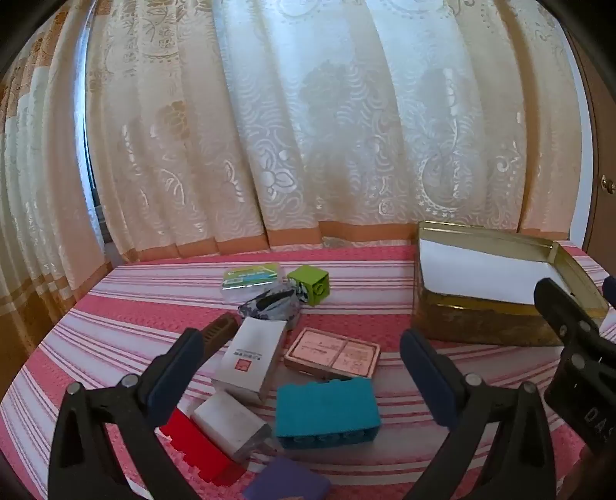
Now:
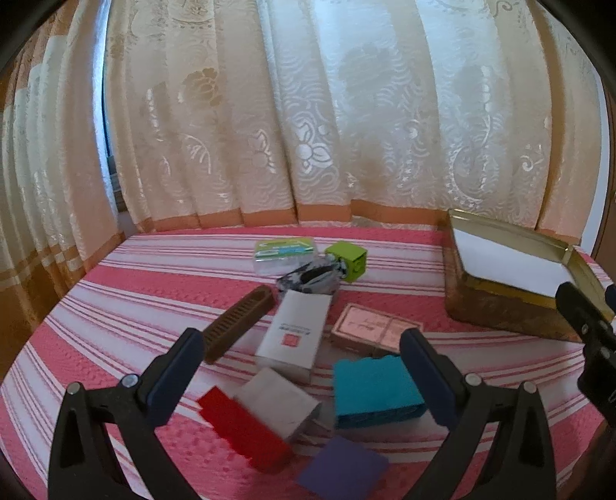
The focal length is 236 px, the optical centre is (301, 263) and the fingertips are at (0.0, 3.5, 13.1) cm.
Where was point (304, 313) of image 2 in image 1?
[258, 339]
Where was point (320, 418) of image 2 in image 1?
[269, 438]
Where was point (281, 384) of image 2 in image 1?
[232, 405]
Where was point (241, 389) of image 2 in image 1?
[197, 409]
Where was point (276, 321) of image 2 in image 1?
[232, 347]
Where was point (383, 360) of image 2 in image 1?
[331, 384]
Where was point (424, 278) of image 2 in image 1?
[392, 295]
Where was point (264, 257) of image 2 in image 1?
[230, 285]
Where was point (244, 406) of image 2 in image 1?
[199, 424]
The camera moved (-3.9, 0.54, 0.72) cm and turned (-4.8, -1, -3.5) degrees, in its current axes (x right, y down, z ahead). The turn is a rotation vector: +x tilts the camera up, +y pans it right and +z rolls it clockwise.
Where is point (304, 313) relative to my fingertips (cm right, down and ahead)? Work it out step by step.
In image 1: (258, 339)
Lens distortion: small
Without the rotation = (258, 339) rotated by (4.8, 1, 3.5) degrees = (259, 315)
Shift in x = 259 - 304 = -45 px
Pixels from centre = 259 - 301 = -42 px
Depth = (focal length × move right - pixels from centre × move ahead) / shift = (236 × (-3.9) - (-42) × 0.72) / (-45) = (-920.4 - (-30.24)) / (-45) = -890.16 / (-45) = 19.8 cm
Right of the camera = (x - centre x) × depth / focal length = (304 - 301) × 19.8 / 236 = 0.3 cm
Down from the camera = (y - centre y) × depth / focal length = (313 - 263) × 19.8 / 236 = 4.2 cm
From the fingertips = (right, down, depth) - fingertips = (0.3, 4.2, 19.8) - (0.0, 3.5, 13.1) = (0.3, 0.7, 6.7) cm
Between the fingers? no
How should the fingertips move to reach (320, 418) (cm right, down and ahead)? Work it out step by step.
In image 1: (269, 438)
Lens distortion: too large to triangulate
Depth ≈ 13.7 cm
Right of the camera ≈ 1.3 cm
Down from the camera ≈ 10.7 cm
From the fingertips = (right, down, depth) - fingertips = (1.3, 10.7, 13.7) - (0.0, 3.5, 13.1) = (1.3, 7.2, 0.6) cm
Between the fingers? no
